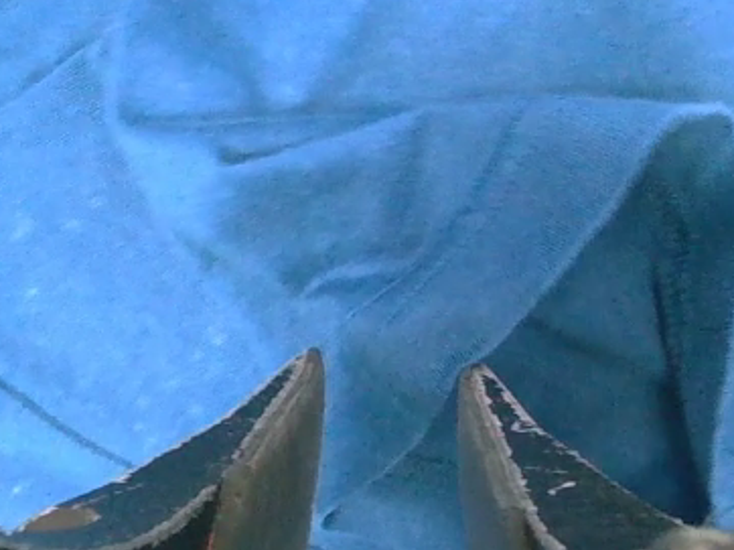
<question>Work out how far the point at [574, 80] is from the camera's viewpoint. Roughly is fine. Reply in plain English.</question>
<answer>Somewhere near 16 cm.</answer>
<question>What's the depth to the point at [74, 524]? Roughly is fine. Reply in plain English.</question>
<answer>It's about 7 cm away.</answer>
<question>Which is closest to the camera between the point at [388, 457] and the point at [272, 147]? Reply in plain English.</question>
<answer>Should be the point at [272, 147].</answer>
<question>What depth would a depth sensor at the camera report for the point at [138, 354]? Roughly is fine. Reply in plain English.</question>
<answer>It's 18 cm away.</answer>
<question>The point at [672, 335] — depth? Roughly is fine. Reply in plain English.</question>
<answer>Looks like 17 cm.</answer>
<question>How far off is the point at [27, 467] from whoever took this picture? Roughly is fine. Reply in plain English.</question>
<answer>The camera is 19 cm from the point at [27, 467].</answer>
